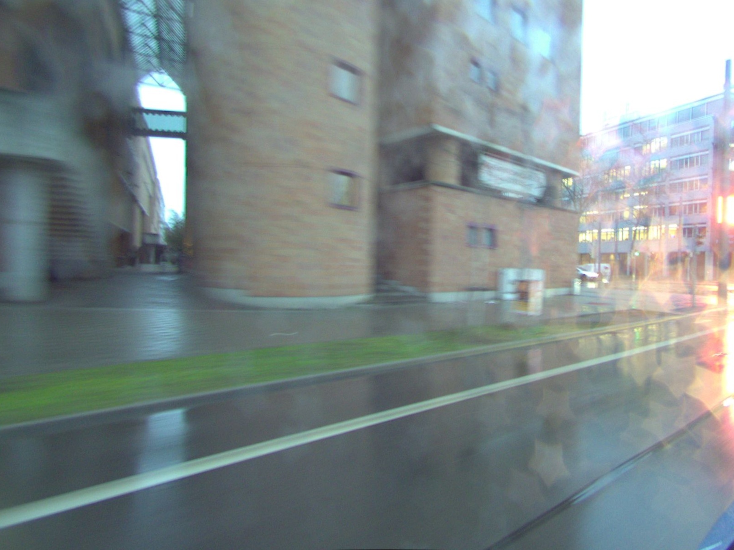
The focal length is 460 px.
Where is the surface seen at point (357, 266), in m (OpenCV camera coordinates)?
(-0.30, -0.28, 15.05)

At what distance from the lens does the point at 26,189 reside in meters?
11.7

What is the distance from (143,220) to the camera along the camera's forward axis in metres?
71.7

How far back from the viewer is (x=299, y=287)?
13.8m

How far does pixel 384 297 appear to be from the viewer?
16262mm

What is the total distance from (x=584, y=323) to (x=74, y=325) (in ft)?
41.0

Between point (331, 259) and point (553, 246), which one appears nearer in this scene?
point (331, 259)

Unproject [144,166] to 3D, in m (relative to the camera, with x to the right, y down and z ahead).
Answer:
(-32.91, -15.60, 69.17)

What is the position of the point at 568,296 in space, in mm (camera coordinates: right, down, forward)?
(9834, 994, 21738)

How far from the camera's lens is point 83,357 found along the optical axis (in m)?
6.92

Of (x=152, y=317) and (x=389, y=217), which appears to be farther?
(x=389, y=217)

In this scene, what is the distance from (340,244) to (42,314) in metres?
7.69

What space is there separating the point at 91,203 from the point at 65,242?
1.57m

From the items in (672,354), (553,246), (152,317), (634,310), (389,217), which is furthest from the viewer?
(553,246)

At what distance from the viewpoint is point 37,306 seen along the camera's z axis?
1131 cm

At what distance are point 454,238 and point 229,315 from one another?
9708 mm

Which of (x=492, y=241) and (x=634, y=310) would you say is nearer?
(x=634, y=310)

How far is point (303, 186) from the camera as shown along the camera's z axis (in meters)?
13.8

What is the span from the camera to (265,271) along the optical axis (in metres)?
13.7

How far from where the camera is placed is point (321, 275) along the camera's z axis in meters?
14.1

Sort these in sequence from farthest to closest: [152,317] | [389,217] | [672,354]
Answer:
1. [389,217]
2. [152,317]
3. [672,354]

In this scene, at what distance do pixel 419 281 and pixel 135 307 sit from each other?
9903mm

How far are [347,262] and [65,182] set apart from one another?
828 centimetres
